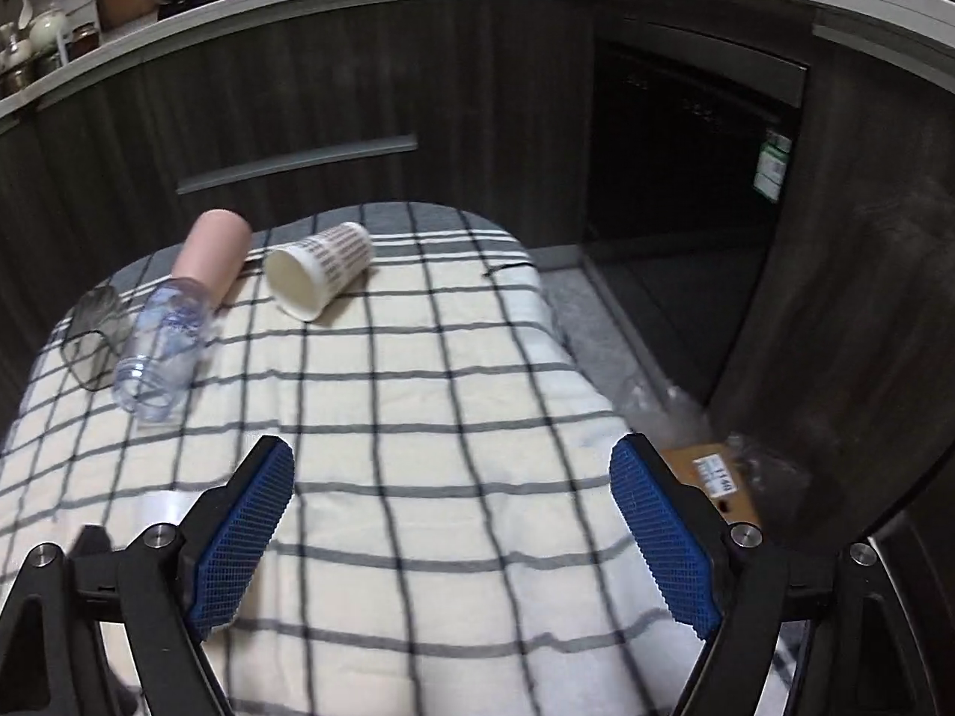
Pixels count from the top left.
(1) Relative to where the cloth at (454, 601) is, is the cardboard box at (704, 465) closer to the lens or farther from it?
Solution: farther
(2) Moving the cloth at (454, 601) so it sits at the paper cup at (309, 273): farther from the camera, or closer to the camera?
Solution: farther
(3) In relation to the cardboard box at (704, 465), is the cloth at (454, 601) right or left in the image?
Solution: left
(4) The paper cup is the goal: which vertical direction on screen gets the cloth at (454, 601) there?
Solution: up
